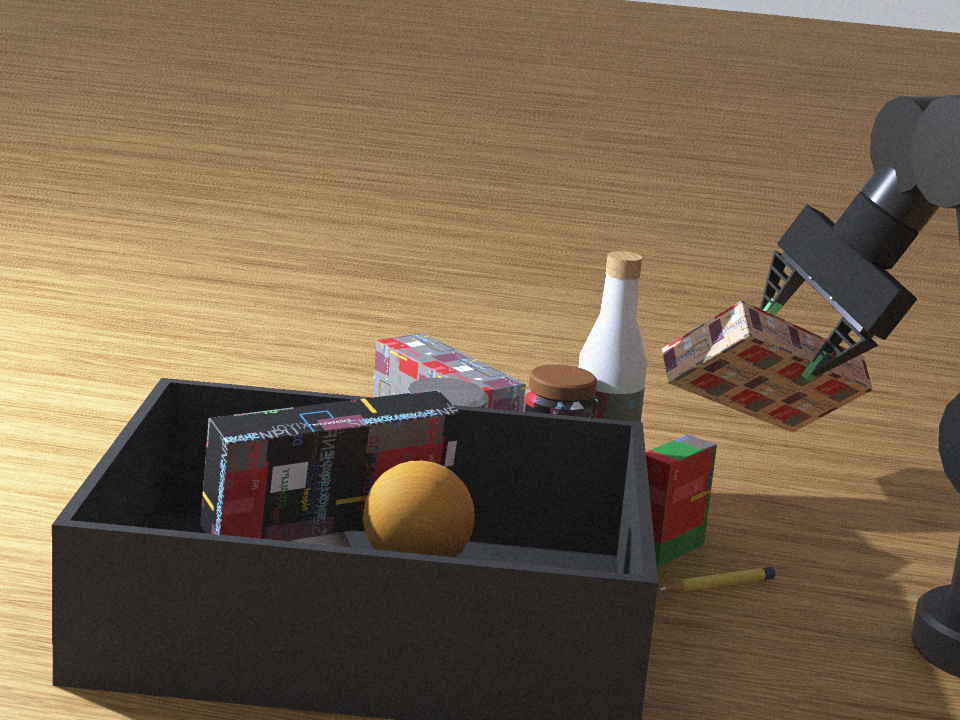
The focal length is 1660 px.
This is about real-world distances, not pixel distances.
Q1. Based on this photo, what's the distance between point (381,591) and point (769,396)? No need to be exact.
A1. Looks like 2 ft.

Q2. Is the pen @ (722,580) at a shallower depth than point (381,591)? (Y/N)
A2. N

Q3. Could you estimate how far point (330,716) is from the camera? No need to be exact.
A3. That's 4 ft.

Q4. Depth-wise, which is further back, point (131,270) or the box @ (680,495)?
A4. Point (131,270) is further away.

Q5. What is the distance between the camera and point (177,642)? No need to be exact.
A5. Somewhere near 4 ft.

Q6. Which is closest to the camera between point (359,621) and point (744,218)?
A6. Point (359,621), I think.

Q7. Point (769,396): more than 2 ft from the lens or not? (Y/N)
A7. Y

